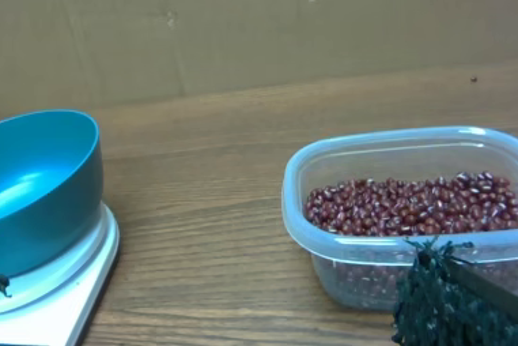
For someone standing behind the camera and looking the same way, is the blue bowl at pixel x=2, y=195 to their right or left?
Left.
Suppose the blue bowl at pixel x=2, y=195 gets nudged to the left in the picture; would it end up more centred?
No.
